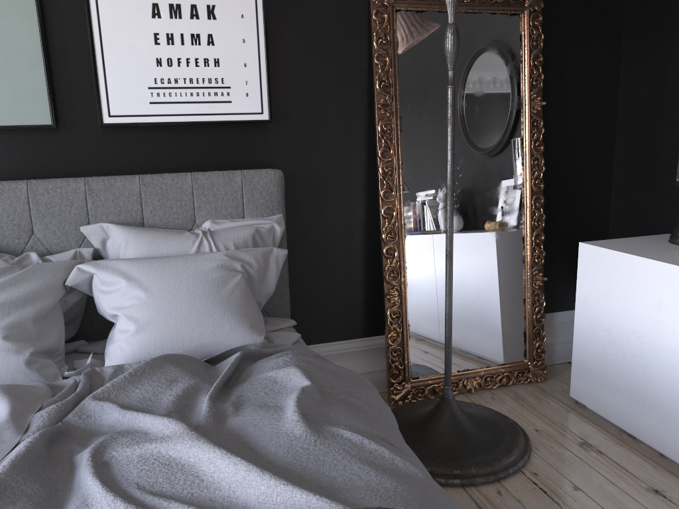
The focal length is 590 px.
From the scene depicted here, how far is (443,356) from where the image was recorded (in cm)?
327

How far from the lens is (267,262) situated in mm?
2563

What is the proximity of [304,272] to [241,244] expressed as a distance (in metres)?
0.55

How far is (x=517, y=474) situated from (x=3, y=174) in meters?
2.62

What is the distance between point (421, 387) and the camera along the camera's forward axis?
3226mm

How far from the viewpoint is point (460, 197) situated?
319cm

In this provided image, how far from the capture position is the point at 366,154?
3105 millimetres

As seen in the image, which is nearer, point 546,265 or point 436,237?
point 436,237

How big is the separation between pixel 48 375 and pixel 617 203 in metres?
3.20

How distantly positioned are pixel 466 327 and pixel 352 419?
1734 millimetres

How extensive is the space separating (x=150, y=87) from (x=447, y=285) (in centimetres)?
162

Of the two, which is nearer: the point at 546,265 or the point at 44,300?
the point at 44,300

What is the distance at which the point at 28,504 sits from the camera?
4.16 feet

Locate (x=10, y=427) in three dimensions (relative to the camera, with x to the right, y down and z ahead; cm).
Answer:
(-85, 42, 153)

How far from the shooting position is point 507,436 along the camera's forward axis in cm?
272

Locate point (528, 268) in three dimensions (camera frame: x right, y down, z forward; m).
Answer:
(1.07, 0.01, 3.34)

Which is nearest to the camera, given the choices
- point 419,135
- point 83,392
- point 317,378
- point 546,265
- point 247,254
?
point 83,392

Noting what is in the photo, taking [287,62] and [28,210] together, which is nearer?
[28,210]

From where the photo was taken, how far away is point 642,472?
2.51 metres

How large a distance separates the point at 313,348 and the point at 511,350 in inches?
45.0

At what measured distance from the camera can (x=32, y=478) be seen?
4.35 ft

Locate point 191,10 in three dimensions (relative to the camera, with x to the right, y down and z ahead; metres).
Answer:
(-0.67, -1.16, 2.67)

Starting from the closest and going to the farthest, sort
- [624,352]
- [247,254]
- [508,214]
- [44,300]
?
[44,300] < [247,254] < [624,352] < [508,214]
